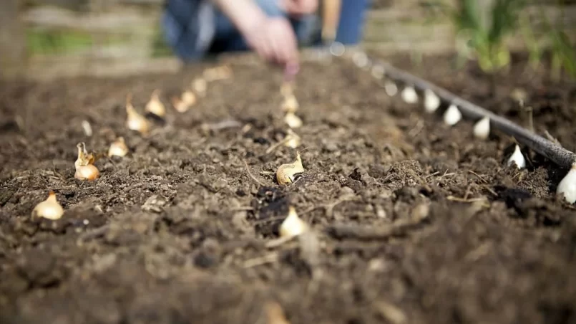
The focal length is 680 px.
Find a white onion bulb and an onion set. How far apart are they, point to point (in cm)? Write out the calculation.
White onion bulb: at (568, 186), depth: about 47.7 cm
Onion set: at (135, 118), depth: about 61.2 cm
Offset in the image plane: about 34.1 cm
Depth offset = 61.2 - 47.7 = 13.5 cm
Total distance = sqrt(offset in the image plane^2 + depth offset^2) = sqrt(34.1^2 + 13.5^2) = 36.7 cm
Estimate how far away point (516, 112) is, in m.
0.656
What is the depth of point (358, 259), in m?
0.416
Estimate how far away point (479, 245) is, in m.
0.412
